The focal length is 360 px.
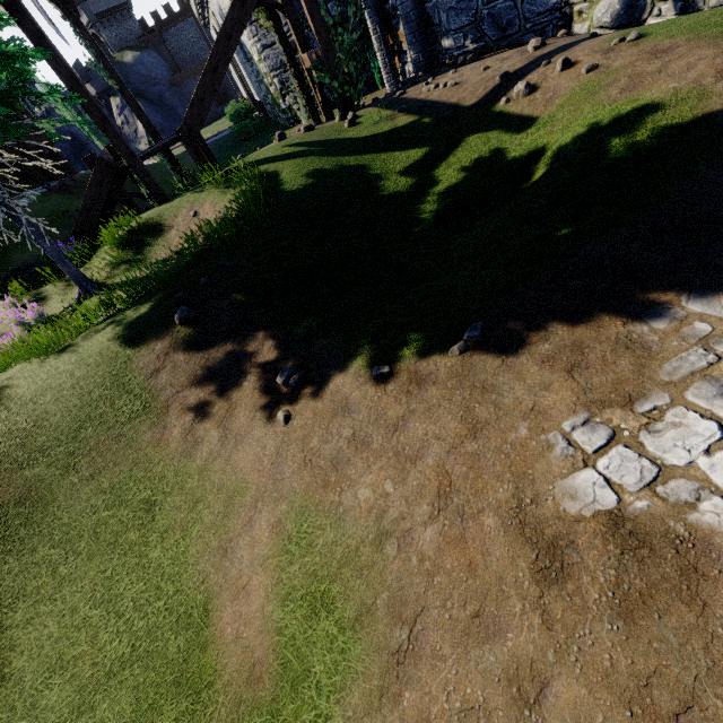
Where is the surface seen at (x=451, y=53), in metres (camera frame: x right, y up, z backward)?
(2.68, 9.18, -10.78)

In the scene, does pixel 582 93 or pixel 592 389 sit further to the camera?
pixel 582 93

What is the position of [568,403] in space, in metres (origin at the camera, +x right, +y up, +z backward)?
(1.57, -0.32, -2.74)

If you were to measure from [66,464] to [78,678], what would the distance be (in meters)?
2.49

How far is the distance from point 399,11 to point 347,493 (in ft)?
46.9

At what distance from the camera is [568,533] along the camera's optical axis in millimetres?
2238

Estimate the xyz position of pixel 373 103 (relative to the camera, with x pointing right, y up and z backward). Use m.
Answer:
(0.34, 7.39, -10.35)

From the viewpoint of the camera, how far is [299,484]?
11.1 feet

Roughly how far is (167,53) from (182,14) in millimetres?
5280

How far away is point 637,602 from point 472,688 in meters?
1.01

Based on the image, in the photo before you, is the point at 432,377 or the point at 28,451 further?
the point at 28,451

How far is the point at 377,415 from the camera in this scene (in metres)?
3.46

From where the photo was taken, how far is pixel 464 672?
2.06m

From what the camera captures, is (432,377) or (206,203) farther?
(206,203)

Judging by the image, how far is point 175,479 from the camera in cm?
420

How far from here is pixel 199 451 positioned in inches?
171

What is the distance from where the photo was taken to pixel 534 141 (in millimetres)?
5840

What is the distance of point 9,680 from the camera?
330 centimetres

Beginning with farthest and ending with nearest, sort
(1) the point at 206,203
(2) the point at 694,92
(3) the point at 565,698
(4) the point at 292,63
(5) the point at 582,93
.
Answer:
(4) the point at 292,63 > (1) the point at 206,203 > (5) the point at 582,93 > (2) the point at 694,92 > (3) the point at 565,698

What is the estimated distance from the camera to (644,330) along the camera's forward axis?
290 centimetres

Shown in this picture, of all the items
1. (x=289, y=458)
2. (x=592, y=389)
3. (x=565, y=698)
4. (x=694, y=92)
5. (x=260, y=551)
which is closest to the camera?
(x=565, y=698)

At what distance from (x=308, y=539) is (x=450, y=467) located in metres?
1.32

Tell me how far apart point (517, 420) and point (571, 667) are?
1477mm
